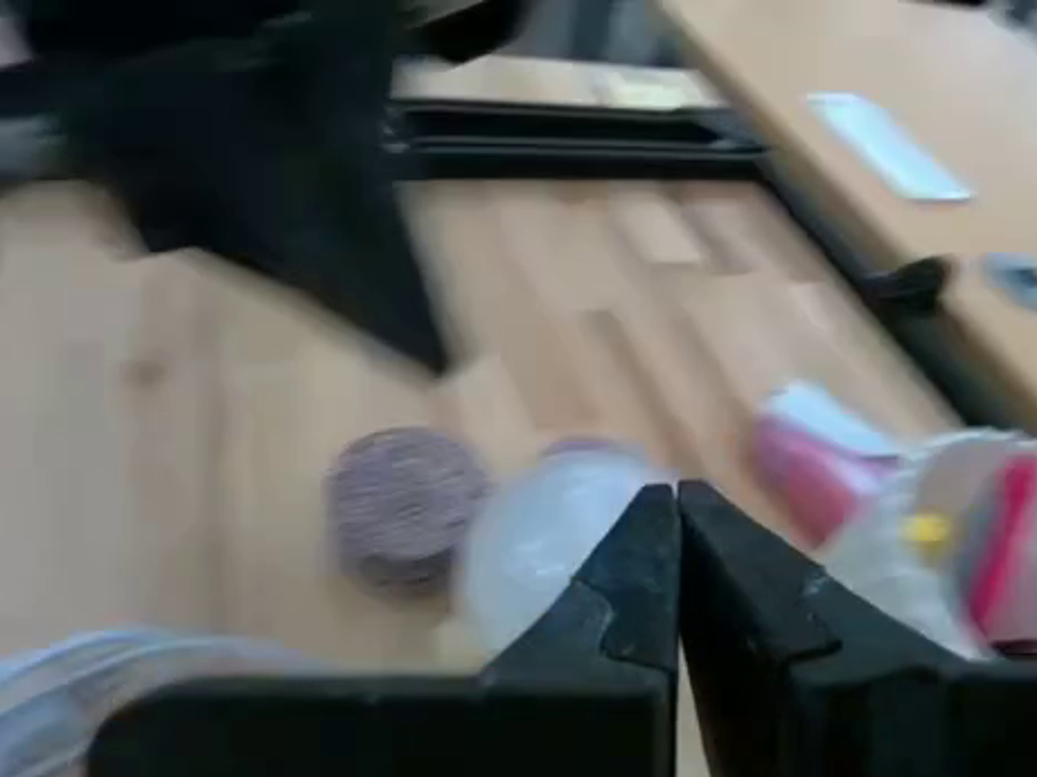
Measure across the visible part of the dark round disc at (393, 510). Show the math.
True size ≈ 6.2 cm
Endpoints: (362, 577), (432, 431)
Size in the image = √((432 - 362)² + (577 - 431)²) = 162 px
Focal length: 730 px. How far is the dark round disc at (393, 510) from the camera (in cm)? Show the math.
Depth = focal length · true size / size in the image = 730 · 6.2 / 162 = 27.9 cm
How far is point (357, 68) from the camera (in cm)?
14.5
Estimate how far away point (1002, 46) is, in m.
1.099
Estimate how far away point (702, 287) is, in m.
0.471
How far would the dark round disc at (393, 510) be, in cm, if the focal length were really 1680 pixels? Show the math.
Depth = focal length · true size / size in the image = 1680 · 6.2 / 162 = 64.3 cm
